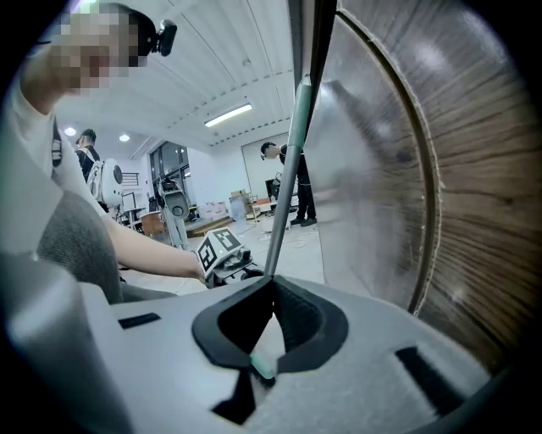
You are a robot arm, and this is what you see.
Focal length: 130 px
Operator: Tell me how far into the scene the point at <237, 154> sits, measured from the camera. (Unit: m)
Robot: 4.319 m
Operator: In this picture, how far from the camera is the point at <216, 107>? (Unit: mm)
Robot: 2332 mm
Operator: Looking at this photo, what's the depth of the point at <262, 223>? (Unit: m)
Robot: 1.902 m
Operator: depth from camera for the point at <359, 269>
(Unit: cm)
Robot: 16.0 cm
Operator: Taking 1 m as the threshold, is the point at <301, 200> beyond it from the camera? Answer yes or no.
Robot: Yes
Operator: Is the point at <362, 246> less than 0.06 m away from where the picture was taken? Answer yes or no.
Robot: No
